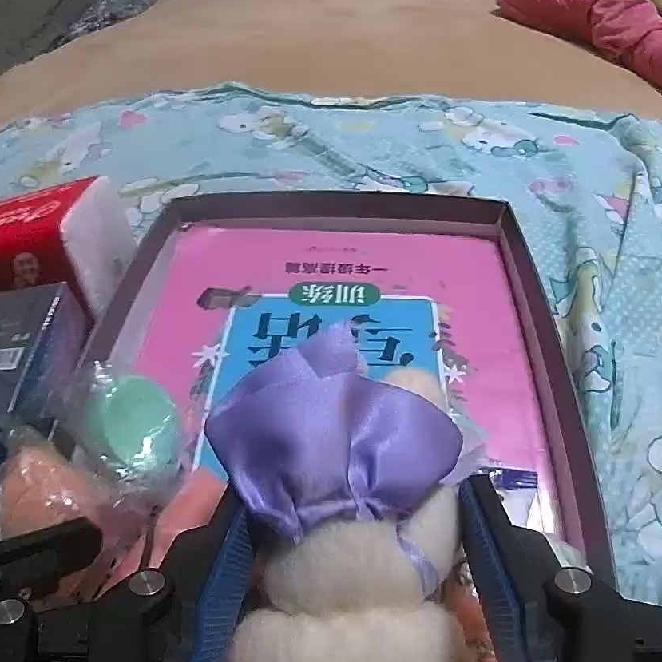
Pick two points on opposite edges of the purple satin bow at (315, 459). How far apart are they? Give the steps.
Actual size ~ 4.2 cm
Endpoints: (258, 521), (386, 383)
Size in the image = sqrt((386 - 258)**2 + (521 - 383)**2) = 188 px
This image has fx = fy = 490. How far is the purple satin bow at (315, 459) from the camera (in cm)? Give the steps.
Depth = focal length * actual size / size in the image = 490 * 4.2 / 188 = 10.9 cm
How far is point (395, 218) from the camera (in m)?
0.316
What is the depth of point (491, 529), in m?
0.096
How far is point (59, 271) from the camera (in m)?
0.212
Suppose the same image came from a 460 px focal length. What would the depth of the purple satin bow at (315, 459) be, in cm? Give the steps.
Depth = focal length * actual size / size in the image = 460 * 4.2 / 188 = 10.3 cm
